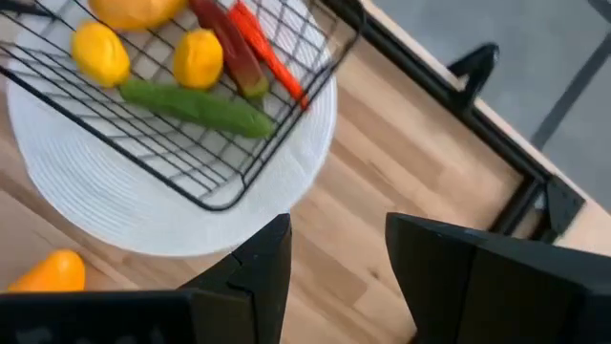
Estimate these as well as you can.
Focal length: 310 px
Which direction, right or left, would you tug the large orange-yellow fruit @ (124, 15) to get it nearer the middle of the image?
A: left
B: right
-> B
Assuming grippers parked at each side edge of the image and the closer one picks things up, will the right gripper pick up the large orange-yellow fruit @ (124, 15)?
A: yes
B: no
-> B
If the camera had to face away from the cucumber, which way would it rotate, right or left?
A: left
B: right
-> B
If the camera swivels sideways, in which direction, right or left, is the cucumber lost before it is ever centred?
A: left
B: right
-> B
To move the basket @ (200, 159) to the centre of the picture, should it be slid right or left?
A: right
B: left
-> A
